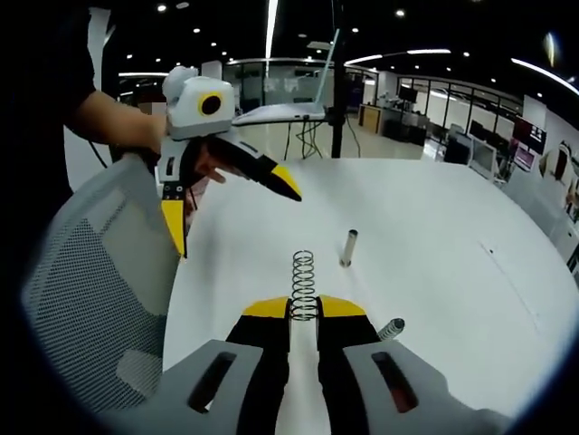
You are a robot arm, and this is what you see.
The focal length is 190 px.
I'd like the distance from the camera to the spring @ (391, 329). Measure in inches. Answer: It's 5.3 inches away.
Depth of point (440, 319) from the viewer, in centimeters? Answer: About 16.9 centimeters from the camera.
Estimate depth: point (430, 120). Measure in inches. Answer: 169.4 inches.
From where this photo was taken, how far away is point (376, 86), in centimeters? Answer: That's 474.6 centimeters.
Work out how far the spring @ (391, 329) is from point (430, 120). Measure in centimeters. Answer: ~646.0 centimeters
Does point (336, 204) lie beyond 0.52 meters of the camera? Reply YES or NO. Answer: NO
